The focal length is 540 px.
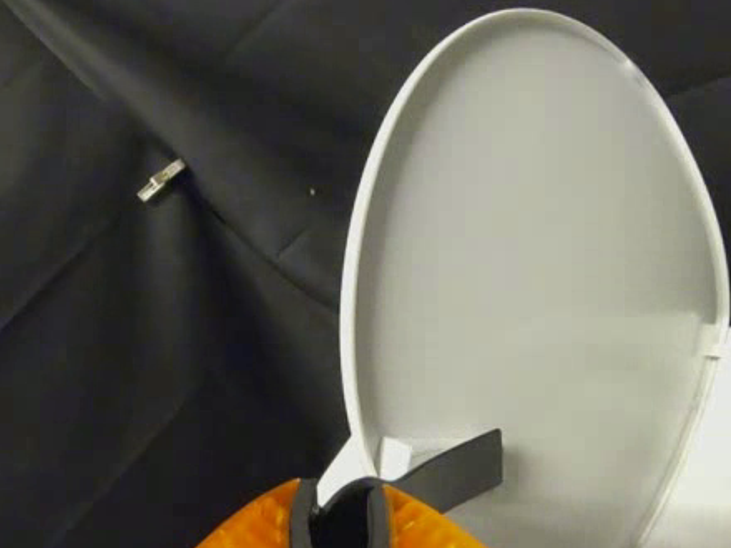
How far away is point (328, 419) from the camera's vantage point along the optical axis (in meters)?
1.255

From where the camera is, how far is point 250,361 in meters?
1.171

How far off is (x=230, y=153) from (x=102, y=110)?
1.030 feet

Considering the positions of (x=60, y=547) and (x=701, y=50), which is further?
(x=60, y=547)

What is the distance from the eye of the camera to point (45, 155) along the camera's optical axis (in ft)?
3.030

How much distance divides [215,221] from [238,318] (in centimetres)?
24.9

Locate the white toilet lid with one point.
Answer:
(532, 268)

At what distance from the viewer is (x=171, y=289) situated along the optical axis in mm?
1068

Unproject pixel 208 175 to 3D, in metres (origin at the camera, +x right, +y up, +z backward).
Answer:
(-0.324, 0.235, -1.079)

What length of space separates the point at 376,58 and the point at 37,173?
69.7cm

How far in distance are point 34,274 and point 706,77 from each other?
1087mm

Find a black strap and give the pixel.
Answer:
[452,469]

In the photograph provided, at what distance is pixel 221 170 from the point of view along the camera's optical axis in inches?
41.95

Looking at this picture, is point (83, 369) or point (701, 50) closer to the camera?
point (701, 50)

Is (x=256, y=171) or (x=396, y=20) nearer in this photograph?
(x=396, y=20)

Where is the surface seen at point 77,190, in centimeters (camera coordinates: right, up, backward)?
(-56.4, 19.0, -95.4)

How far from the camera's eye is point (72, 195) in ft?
3.103

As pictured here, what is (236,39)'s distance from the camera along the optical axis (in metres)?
0.775

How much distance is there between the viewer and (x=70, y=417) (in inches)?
34.50
